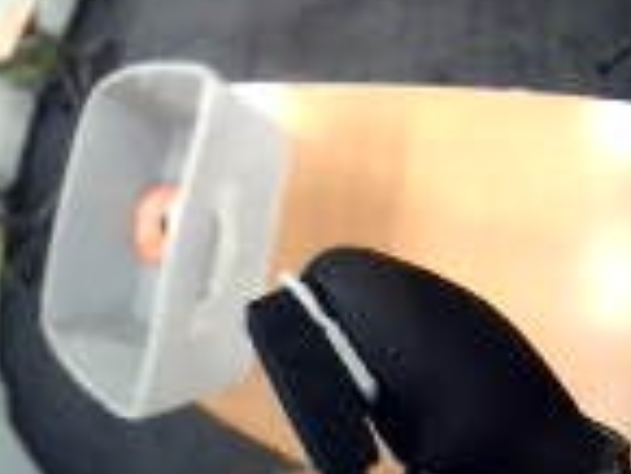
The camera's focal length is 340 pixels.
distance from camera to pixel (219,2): 120.5 cm
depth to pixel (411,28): 94.1 cm
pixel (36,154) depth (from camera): 163.8 cm
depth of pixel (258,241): 35.9 cm
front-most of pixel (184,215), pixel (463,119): pixel (184,215)
